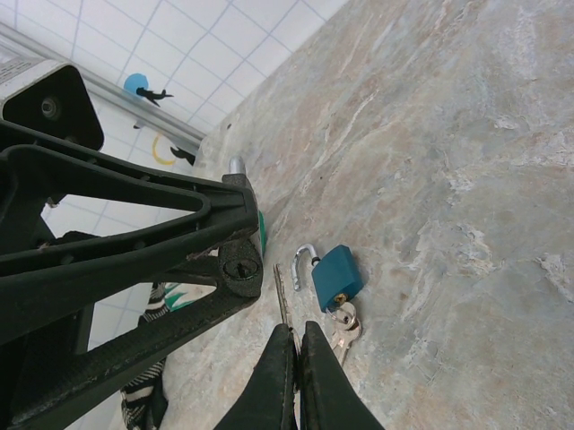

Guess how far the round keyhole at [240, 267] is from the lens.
around 11.0 cm
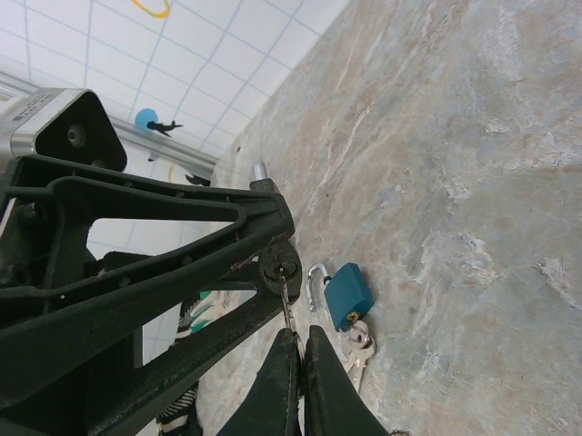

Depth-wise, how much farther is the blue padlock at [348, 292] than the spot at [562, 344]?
around 10.2 cm
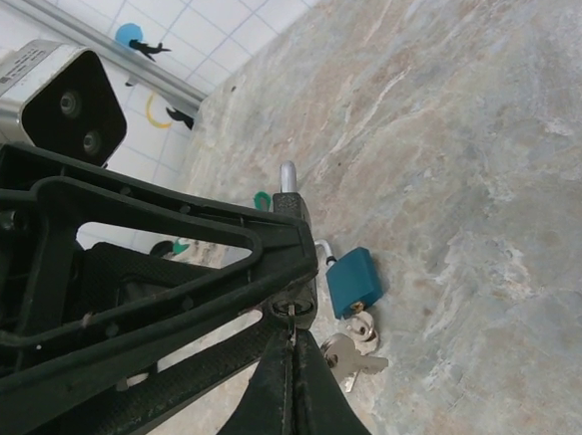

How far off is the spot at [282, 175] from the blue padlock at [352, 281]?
around 14.7 cm
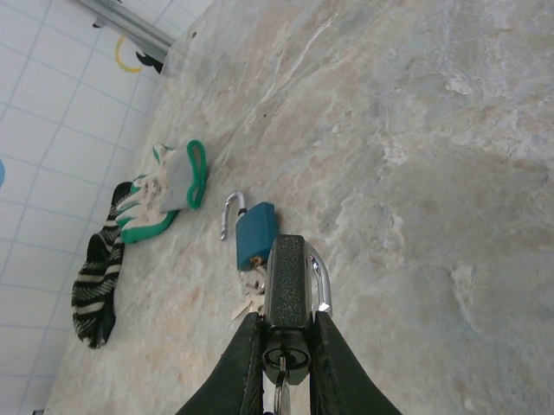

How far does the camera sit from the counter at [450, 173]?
around 14.4 cm
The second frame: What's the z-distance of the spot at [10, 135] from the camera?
around 12.5 cm
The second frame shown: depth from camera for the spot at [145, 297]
around 8.2 cm
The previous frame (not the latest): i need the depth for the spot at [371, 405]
around 22.3 cm
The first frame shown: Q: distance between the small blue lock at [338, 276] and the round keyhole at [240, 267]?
around 14.2 cm
